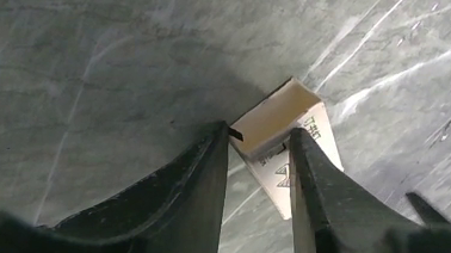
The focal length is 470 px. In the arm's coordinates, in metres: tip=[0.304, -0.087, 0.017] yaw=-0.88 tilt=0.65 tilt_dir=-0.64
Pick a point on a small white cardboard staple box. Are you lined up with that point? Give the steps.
Small white cardboard staple box: at (292, 106)
Where the gripper would land if lowered vertically: (257, 134)
Gap right in the image ≈ 0.013 m
Gap up in the image ≈ 0.008 m
Image right, in the arm's axes = (cos(yaw), sin(yaw)) = (cos(-0.88), sin(-0.88)) = (0.637, -0.771)
Image up, in the arm's axes = (-sin(yaw), cos(yaw)) = (0.771, 0.637)
Move = gap right * image right + gap up * image up = 0.013 * (0.637, -0.771) + 0.008 * (0.771, 0.637) = (0.014, -0.005) m
New position = tip + move = (0.304, -0.087) + (0.014, -0.005) = (0.318, -0.092) m
Distance to move = sqrt(0.014^2 + (-0.005)^2) = 0.015 m
Lined up (within 0.02 m)? 0.015 < 0.02, so yes
